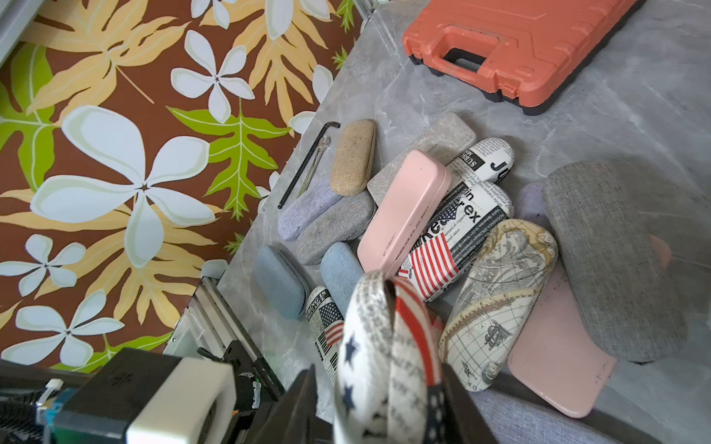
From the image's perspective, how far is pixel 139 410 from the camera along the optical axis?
0.318ft

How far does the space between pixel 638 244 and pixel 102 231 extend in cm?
72.6

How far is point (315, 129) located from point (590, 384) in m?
0.584

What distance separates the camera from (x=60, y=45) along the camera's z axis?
410mm

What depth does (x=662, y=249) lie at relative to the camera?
230 millimetres

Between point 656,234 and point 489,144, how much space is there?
7.01 inches

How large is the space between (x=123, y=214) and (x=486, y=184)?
0.600 m

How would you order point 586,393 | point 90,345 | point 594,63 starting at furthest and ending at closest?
1. point 90,345
2. point 594,63
3. point 586,393

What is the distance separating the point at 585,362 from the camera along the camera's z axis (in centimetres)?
23.3

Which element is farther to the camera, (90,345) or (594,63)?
(90,345)

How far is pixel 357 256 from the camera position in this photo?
407 millimetres

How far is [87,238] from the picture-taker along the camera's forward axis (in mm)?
500

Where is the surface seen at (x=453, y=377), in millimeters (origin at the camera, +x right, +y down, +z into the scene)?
(31, 45, 88)

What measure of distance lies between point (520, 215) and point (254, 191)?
22.29 inches

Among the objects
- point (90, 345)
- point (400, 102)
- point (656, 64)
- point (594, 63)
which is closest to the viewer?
point (656, 64)

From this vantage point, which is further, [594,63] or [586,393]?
[594,63]

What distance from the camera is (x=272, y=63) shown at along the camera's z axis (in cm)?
61.3

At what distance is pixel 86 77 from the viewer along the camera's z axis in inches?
17.20

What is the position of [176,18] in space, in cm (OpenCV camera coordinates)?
(-29.8, -31.6, 48.4)

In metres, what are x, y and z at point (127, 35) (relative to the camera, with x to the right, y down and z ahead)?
(-0.352, -0.269, 0.452)

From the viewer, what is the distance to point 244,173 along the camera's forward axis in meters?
0.651

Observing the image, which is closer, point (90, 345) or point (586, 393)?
point (586, 393)

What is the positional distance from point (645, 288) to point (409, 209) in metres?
0.208
